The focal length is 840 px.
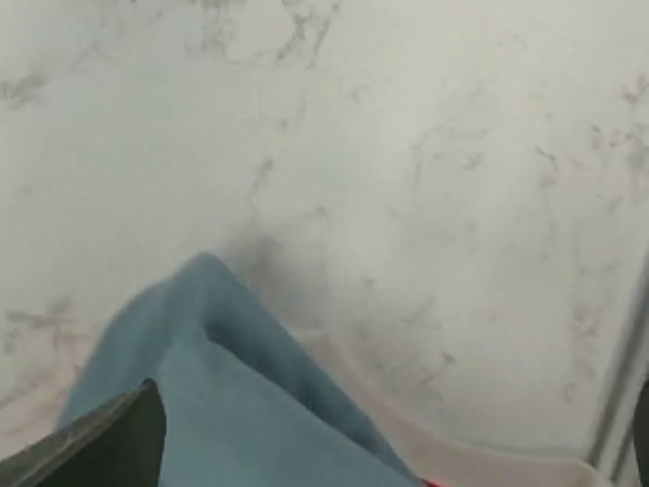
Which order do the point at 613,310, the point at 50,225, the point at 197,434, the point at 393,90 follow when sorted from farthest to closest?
the point at 613,310 > the point at 393,90 > the point at 50,225 > the point at 197,434

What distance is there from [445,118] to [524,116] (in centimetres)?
4.1

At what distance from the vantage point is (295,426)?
0.921ft

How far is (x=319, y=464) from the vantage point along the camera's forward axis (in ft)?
0.913

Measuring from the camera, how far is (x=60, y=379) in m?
0.357

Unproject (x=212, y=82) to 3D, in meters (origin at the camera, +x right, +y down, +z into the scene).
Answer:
(-0.047, -0.068, 0.367)

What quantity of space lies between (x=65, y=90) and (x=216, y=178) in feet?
0.227

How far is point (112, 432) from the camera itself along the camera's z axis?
0.126 meters

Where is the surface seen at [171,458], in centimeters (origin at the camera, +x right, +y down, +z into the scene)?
(-5.0, 7.1, 27.7)

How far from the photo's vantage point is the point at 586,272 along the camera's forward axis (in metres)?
0.413

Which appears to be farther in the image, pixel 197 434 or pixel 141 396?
pixel 197 434

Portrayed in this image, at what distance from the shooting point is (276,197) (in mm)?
375

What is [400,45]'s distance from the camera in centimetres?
38.6

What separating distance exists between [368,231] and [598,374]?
14.5 centimetres

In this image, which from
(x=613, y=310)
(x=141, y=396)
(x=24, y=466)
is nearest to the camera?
(x=24, y=466)

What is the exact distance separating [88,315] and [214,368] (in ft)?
0.321

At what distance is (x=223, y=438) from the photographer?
27.7cm

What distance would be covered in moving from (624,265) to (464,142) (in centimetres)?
10.9

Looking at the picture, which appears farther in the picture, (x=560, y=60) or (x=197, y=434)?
(x=560, y=60)

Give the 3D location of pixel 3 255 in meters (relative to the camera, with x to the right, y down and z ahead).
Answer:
(-0.128, 0.005, 0.350)

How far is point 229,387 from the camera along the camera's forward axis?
281 millimetres

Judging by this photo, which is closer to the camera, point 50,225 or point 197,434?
point 197,434

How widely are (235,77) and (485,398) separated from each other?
191 mm
